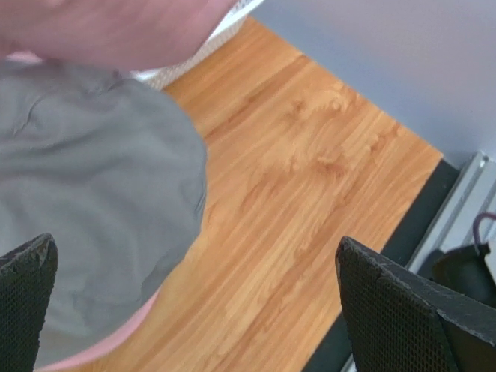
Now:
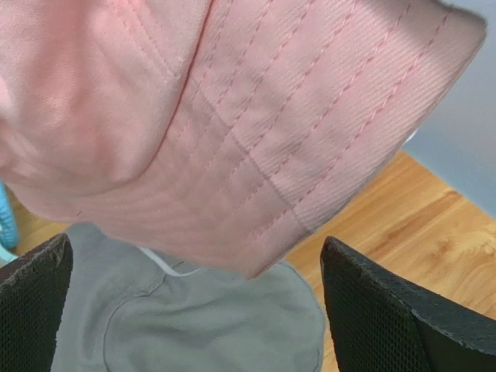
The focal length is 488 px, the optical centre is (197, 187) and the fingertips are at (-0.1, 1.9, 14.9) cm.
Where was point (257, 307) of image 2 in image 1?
[136, 139]
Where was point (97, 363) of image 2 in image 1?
out of view
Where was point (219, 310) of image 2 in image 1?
[97, 144]
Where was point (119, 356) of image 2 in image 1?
out of view
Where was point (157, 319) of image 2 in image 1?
[27, 159]
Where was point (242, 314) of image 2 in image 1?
[121, 147]
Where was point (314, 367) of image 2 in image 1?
[199, 196]
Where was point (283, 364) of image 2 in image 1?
[169, 193]
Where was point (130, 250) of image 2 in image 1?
out of view
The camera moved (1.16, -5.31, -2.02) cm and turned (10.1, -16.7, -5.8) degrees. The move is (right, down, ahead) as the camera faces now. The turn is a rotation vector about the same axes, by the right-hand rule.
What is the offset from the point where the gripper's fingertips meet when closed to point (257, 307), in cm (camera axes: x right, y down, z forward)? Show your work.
In image 1: (136, 139)
Lens distortion: small
Corrected for the turn = (136, 139) rotated by (-10.1, 16.7, 5.8) degrees = (280, 227)
Disparity in y = 227 - 307 = -80 px
Pixels from centre = 227 - 187 = 40 px
Depth = (focal length * move down - pixels from centre * move ahead) / disparity = (488 * (-5.31) - 40 * (-2.02)) / (-80) = (-2591.28 - (-80.8)) / (-80) = -2510.48 / (-80) = 31.4 cm
Right of the camera = (x - centre x) * depth / focal length = (257 - 197) * 31.4 / 488 = 3.9 cm
Down from the camera = (y - centre y) * depth / focal length = (307 - 187) * 31.4 / 488 = 7.7 cm
Offset = (right, down, depth) - fingertips = (3.9, 7.7, 31.4) - (-0.1, 1.9, 14.9) = (4.0, 5.8, 16.5) cm
Would closing now pinch that exact spot? no
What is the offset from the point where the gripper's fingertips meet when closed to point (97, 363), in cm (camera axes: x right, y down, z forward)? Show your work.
In image 1: out of view, so can't triangulate
Depth by eye ≈ 28.1 cm
Right of the camera = (x - centre x) * depth / focal length = (97 - 197) * 28.1 / 488 = -5.8 cm
Down from the camera = (y - centre y) * depth / focal length = (363 - 187) * 28.1 / 488 = 10.1 cm
Offset = (right, down, depth) - fingertips = (-5.8, 10.1, 28.1) - (-0.1, 1.9, 14.9) = (-5.7, 8.2, 13.2) cm
Would closing now pinch that exact spot? no
